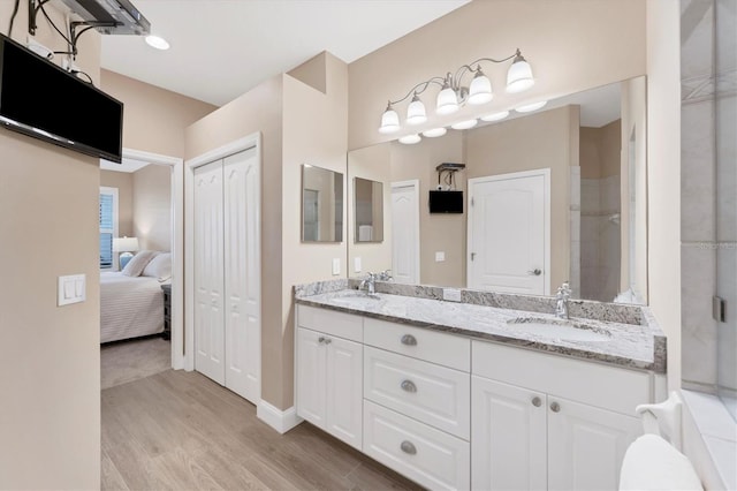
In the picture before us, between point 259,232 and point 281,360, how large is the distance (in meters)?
0.91

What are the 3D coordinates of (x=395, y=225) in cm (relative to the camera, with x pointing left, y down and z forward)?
(-20, -15, 234)

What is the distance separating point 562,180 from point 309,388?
6.37 feet

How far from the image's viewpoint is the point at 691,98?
74 centimetres

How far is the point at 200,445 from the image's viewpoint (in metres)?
1.98

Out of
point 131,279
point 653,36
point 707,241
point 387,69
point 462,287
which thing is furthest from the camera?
point 131,279

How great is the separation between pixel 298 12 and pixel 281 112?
0.63 metres

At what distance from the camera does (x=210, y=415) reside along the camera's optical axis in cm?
232

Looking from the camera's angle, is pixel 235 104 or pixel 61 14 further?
pixel 235 104

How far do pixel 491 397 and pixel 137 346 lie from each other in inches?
164

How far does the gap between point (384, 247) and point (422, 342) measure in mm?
1008

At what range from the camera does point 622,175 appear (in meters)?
1.54

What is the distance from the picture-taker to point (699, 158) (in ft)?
2.38

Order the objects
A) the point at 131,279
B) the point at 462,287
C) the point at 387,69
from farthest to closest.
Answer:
the point at 131,279
the point at 387,69
the point at 462,287

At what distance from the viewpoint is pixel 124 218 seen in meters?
6.70

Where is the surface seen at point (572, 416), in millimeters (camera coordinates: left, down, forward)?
(-724, 606, 1123)

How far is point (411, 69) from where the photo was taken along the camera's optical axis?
2258mm

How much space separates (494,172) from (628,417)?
4.41ft

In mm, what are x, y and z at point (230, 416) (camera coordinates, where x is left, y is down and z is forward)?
(1002, 1245, 2309)

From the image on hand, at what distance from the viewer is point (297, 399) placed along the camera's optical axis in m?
2.13

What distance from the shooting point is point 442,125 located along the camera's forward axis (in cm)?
210

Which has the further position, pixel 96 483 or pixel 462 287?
pixel 462 287

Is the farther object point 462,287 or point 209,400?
point 209,400
